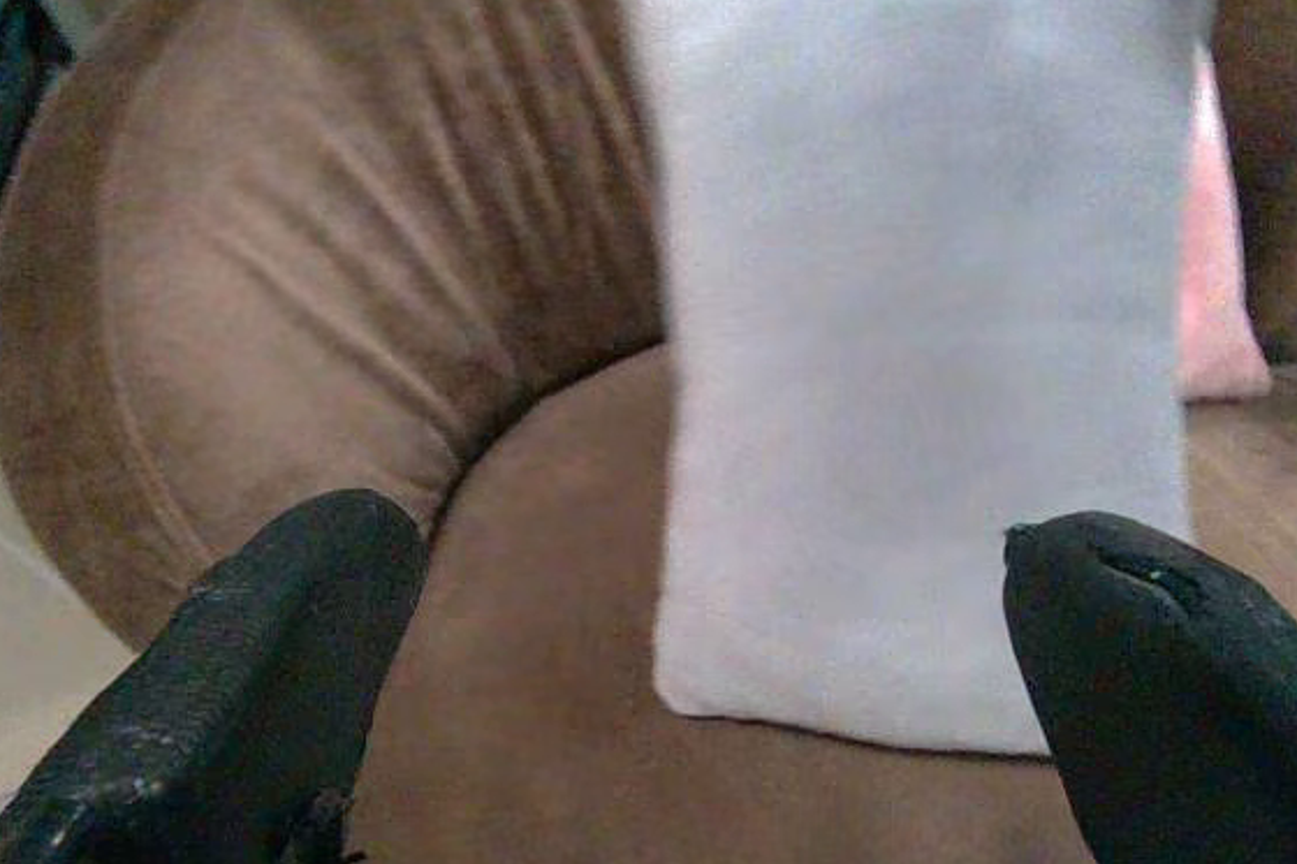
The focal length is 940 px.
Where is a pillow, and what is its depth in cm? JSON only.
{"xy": [920, 121], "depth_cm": 40.3}
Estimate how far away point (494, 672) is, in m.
0.574
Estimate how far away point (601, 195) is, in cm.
66.4
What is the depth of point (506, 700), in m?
0.558
